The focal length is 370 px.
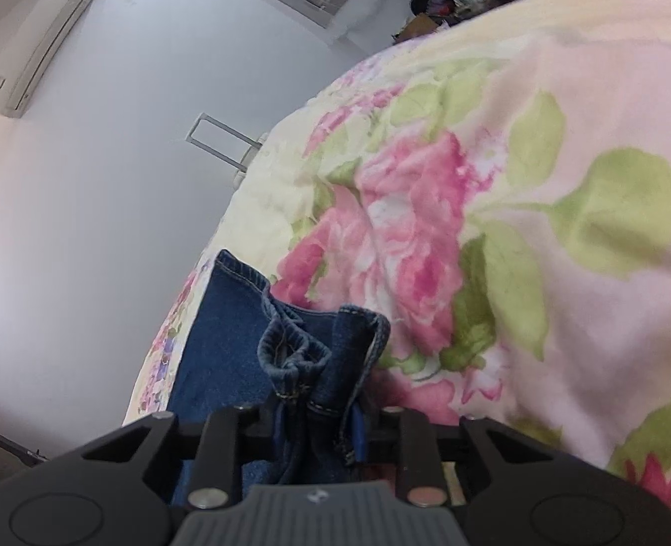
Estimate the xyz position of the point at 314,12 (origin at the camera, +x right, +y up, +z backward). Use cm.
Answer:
(-10.3, 157.5, -184.8)

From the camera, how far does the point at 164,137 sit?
1779 millimetres

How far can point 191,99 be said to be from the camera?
1770 mm

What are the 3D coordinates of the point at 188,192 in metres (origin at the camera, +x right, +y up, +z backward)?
(-0.800, 0.452, -1.903)

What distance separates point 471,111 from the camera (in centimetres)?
15.3

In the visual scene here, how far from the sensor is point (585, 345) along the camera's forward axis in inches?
3.22

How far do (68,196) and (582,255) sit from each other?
2.280m

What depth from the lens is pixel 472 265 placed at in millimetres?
133

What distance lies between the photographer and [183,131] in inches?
71.02

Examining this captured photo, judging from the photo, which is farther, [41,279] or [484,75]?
[41,279]

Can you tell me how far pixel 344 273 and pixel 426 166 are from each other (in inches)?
3.88

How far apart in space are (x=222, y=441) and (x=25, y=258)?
2.429 meters

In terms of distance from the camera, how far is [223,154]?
177.0 centimetres

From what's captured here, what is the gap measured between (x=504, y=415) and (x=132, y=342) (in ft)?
7.645

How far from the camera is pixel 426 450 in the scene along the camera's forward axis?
7.2 cm

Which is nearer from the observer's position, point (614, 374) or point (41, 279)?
point (614, 374)

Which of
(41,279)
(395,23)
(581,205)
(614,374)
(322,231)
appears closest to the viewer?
(614,374)
